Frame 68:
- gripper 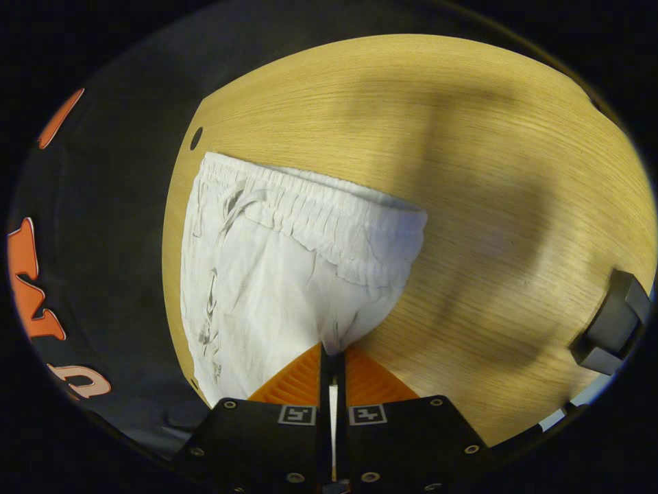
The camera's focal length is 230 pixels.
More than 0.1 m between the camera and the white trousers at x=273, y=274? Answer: Yes
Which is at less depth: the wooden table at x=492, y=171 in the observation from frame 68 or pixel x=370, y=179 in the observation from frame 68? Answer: wooden table at x=492, y=171 in the observation from frame 68
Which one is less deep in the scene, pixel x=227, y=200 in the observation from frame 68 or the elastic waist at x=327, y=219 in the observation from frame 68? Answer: elastic waist at x=327, y=219 in the observation from frame 68
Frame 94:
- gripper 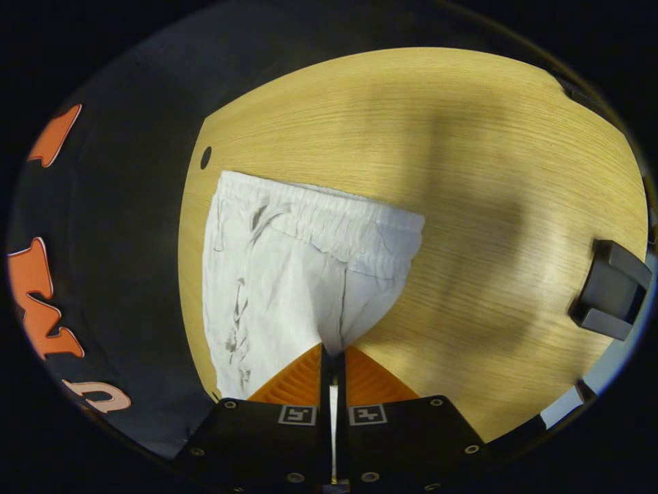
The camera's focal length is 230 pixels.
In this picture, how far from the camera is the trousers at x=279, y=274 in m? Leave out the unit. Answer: 0.205
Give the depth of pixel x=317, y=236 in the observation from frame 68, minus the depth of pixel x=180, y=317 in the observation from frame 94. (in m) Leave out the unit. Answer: -0.423
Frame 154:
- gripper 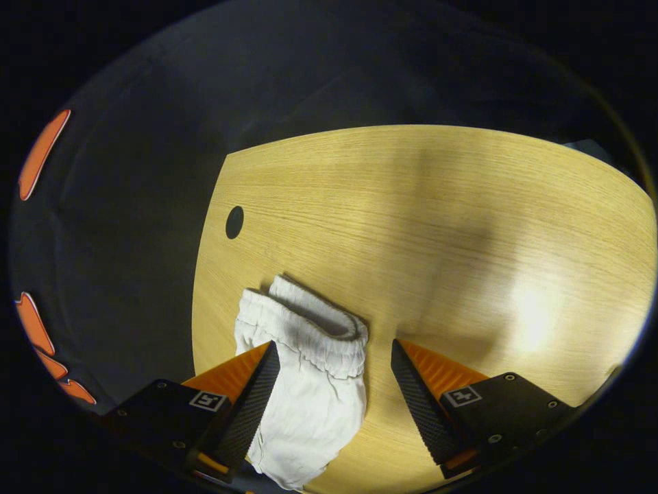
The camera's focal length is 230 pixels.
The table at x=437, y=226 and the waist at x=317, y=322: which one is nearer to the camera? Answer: table
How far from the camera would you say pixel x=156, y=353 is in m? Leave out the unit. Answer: 0.352
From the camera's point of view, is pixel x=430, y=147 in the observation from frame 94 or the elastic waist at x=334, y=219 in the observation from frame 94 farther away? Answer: elastic waist at x=334, y=219 in the observation from frame 94
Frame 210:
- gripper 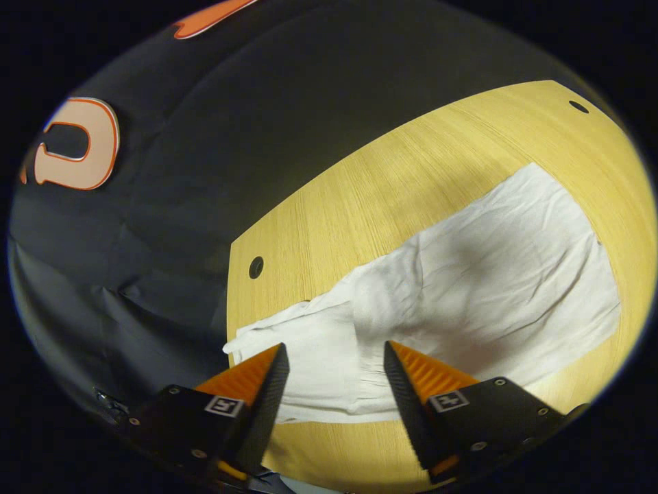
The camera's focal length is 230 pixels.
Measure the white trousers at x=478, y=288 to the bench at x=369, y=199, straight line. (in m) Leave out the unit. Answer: 0.242
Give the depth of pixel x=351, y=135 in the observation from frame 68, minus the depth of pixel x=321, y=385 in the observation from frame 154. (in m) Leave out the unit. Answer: -0.021
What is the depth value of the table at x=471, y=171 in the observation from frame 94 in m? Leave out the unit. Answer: 0.111
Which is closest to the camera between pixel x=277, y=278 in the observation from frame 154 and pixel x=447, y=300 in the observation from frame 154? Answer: pixel x=447, y=300 in the observation from frame 154
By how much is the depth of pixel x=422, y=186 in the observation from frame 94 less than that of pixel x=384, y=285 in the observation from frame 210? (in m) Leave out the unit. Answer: 0.092
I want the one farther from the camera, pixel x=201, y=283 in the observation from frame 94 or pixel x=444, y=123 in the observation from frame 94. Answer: pixel x=201, y=283 in the observation from frame 94
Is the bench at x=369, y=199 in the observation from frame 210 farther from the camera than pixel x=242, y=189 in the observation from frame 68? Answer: Yes
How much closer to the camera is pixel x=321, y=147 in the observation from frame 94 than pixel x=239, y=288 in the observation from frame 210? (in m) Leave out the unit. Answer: 0.320
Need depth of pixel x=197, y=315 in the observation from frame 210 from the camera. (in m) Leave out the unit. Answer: 0.573
